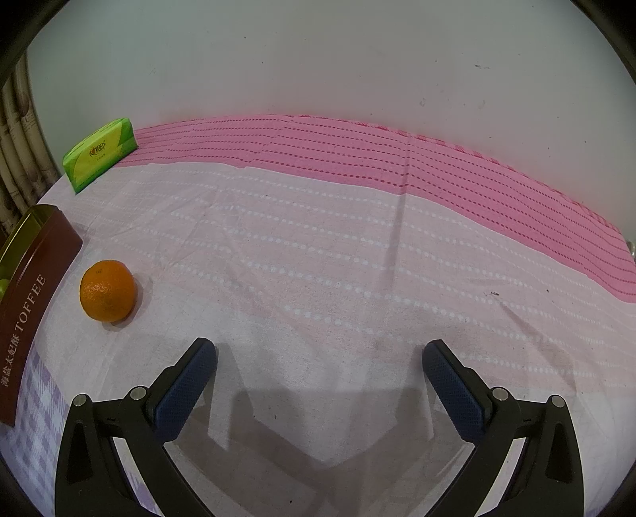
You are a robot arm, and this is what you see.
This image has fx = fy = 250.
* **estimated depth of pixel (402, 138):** 249 millimetres
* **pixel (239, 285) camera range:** 132 millimetres
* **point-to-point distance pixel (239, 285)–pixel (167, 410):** 84 millimetres
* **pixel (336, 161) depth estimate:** 213 millimetres
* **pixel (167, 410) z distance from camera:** 57 millimetres
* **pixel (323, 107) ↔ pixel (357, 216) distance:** 208 millimetres
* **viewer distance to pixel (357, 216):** 166 millimetres
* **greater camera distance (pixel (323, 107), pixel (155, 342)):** Pixel (323, 107)
